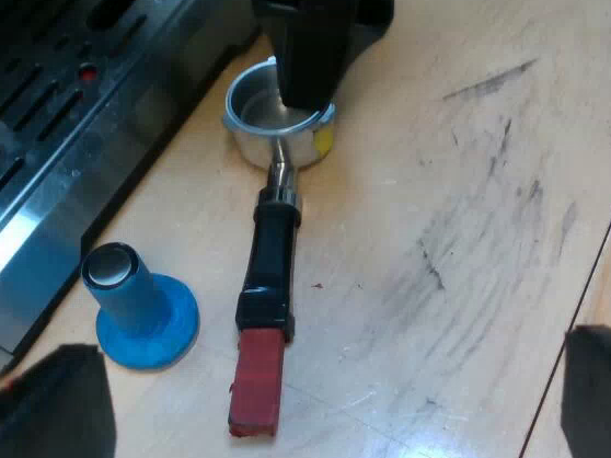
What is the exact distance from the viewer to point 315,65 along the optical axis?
0.922ft

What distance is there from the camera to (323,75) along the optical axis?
0.945 ft

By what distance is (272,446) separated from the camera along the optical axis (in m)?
0.313

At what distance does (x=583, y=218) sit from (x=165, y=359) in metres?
0.233

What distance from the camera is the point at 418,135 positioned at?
1.306 feet

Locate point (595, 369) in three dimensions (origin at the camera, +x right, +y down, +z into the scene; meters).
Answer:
(0.046, 0.022, 0.106)

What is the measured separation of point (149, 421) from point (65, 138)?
14.8 centimetres

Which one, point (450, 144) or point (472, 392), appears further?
point (450, 144)

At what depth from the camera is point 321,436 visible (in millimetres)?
314

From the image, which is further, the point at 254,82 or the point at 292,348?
the point at 254,82

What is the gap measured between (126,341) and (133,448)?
0.050 m

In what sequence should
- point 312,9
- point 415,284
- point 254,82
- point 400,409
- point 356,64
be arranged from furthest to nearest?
1. point 356,64
2. point 254,82
3. point 415,284
4. point 400,409
5. point 312,9

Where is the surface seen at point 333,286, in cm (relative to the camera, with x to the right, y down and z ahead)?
(1.5, 3.1, 35.2)

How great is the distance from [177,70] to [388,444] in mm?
232

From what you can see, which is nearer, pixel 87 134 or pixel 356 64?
pixel 87 134

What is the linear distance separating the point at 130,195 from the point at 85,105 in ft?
0.197

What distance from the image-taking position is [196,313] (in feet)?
1.121

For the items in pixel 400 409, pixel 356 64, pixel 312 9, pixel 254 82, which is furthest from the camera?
pixel 356 64

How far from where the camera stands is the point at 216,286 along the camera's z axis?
0.357 m

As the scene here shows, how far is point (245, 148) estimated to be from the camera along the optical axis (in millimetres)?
379

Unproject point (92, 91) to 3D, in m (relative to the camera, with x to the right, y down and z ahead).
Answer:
(-0.112, -0.073, 0.357)

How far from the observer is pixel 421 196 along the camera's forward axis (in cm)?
37.6

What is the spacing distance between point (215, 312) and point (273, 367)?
58 millimetres
